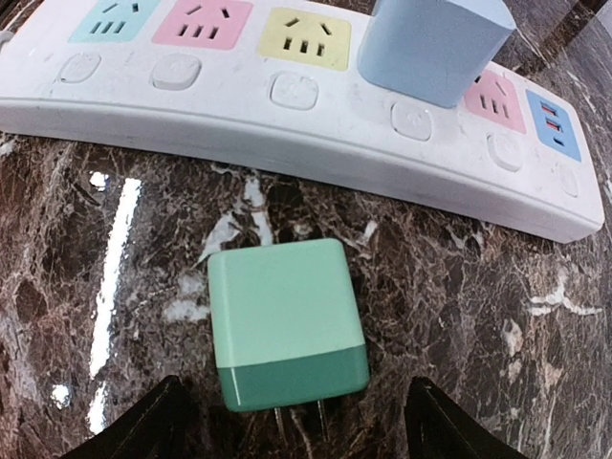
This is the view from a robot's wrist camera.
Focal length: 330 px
the long power strip vertical misalignment, end effector frame (mm; positive means down): -87
alignment offset from the gripper axis to the light-blue plug (mm; count left and down as positive): -40, -101
the long power strip left or right of hand: left
depth of the long power strip (mm): 101
end effector approach distance the light-blue plug (mm): 42
